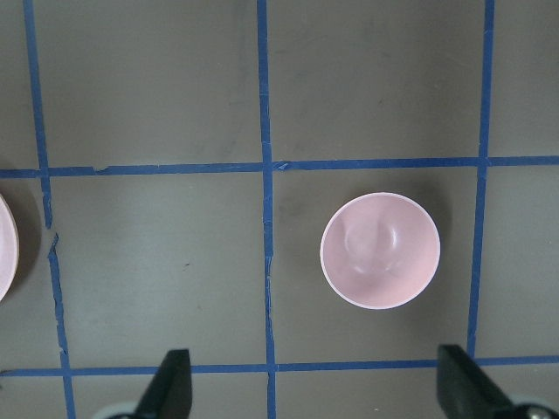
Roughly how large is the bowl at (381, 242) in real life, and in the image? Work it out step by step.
Physical size ≈ 11.6 cm
Edge pixels: (320, 250), (439, 250)
Size in pixels = 439 − 320 = 119 px
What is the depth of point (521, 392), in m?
0.478
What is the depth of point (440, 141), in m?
0.432
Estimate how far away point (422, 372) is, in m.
0.474
